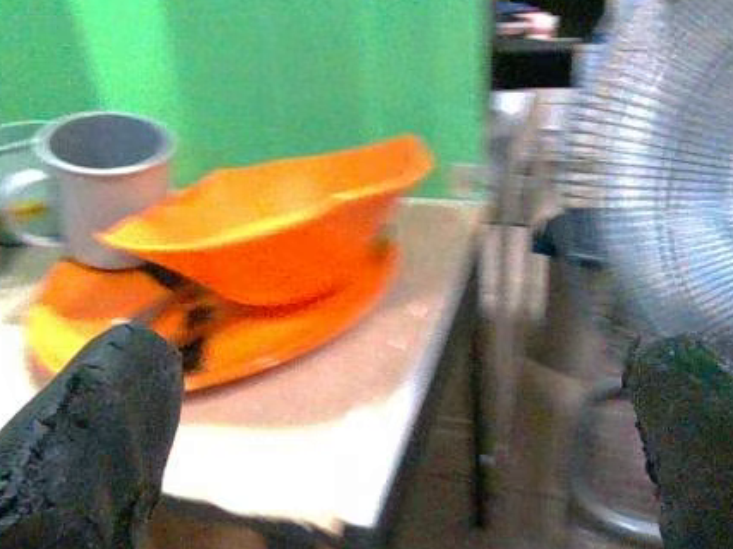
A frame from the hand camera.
depth from camera for pixel (680, 208)
Report lengths in cm. 48.2 centimeters
Looking at this photo, is pixel (64, 203) or pixel (486, 457) farther from where the picture was taken? Pixel (486, 457)
Camera distance of pixel (67, 494) in cm? 6.4 centimeters
How far apart, point to point, are pixel (399, 102) and pixel (64, 203) in cm? 24.5 centimeters
Depth estimate for pixel (145, 134), please. Report lengths in cm. 49.4 centimeters
How far into the scene is pixel (145, 186), counting from the camera in cm? 46.1 centimeters
Pixel (145, 186) is how far from pixel (145, 134) in cm? 5.3 centimeters
Measure how far pixel (67, 494) and pixel (486, 457) are from each other. Report lengths in cm. 97.9 centimeters
